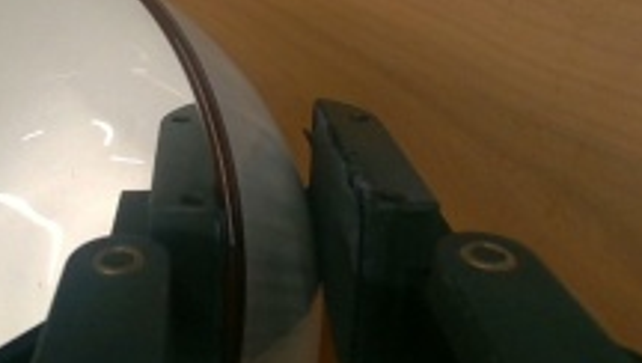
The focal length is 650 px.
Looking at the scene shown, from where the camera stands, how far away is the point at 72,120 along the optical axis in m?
0.161

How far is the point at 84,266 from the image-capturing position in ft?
0.217

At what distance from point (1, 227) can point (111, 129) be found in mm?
44

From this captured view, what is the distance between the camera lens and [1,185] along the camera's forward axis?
16.7cm

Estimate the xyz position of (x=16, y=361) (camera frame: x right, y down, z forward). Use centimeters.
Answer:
(-3.0, 1.8, 6.2)

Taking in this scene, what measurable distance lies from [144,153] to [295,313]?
0.283 feet

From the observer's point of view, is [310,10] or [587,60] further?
[310,10]

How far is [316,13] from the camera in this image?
0.592 feet

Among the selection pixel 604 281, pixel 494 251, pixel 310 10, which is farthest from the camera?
pixel 310 10

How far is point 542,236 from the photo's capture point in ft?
0.511

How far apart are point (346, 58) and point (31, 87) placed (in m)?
0.084

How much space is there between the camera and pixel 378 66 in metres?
0.173

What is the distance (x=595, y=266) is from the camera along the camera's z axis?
0.152 metres

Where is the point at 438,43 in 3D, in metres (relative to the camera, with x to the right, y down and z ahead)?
(0.029, -0.036, 0.169)

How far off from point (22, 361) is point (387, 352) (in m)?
0.041

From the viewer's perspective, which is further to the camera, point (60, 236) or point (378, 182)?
point (60, 236)

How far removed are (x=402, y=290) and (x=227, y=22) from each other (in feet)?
0.428

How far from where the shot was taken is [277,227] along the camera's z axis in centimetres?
8.6

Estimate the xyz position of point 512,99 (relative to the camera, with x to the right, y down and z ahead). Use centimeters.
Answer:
(4.5, -2.0, 16.2)

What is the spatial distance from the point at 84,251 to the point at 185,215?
0.012 meters

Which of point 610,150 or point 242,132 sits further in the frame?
point 610,150

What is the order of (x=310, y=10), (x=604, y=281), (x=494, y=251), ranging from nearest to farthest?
(x=494, y=251) < (x=604, y=281) < (x=310, y=10)

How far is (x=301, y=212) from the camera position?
95 millimetres
